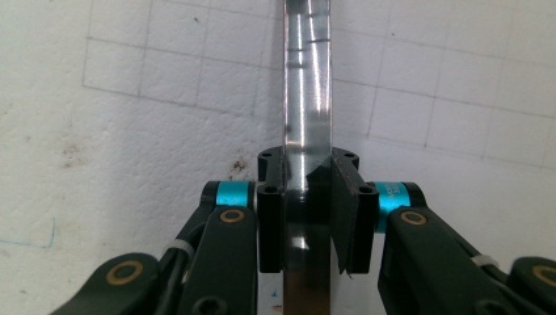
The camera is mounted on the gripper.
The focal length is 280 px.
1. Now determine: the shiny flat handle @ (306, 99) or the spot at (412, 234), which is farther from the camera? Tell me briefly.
It's the shiny flat handle @ (306, 99).
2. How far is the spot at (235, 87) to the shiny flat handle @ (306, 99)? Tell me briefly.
Approximately 37 mm.
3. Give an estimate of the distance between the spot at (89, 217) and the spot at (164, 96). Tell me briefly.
roughly 61 mm
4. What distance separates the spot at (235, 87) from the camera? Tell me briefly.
Somewhere near 116 mm.
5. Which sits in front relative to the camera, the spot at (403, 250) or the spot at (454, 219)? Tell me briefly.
The spot at (403, 250) sits closer.
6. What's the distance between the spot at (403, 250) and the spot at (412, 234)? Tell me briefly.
I'd say 4 mm.
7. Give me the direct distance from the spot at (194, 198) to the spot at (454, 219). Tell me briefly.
~109 mm
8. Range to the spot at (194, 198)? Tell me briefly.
Estimated at 119 mm.
